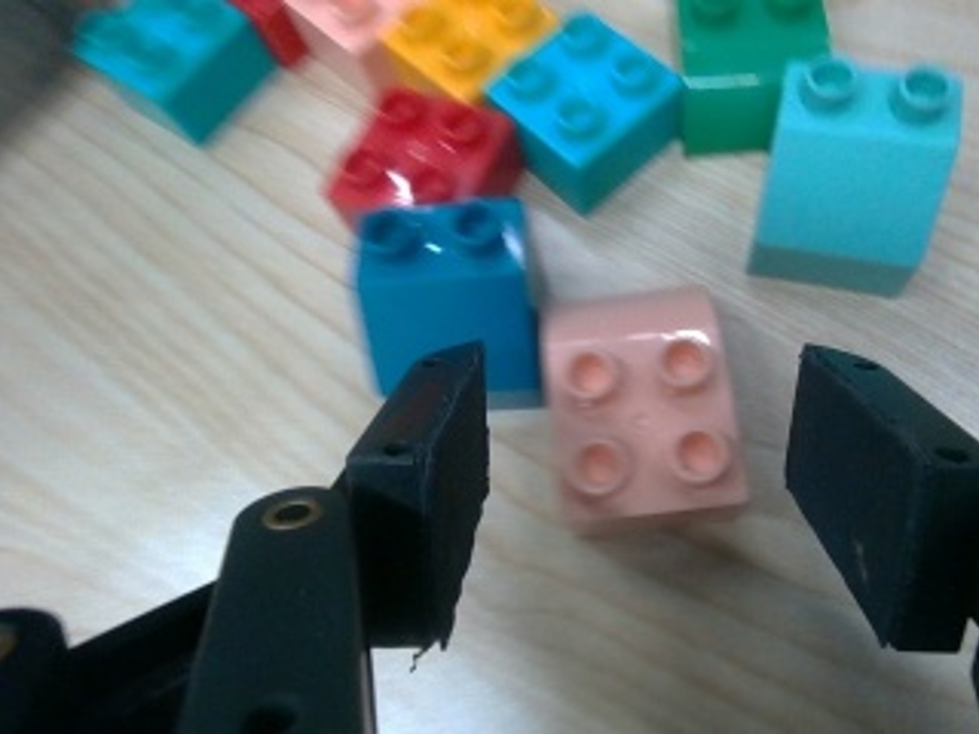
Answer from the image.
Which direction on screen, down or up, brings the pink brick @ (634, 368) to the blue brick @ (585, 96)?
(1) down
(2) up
(2) up
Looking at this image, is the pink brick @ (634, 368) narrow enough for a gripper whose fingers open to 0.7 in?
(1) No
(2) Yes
(1) No
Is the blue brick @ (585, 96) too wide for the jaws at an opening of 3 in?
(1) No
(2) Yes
(1) No
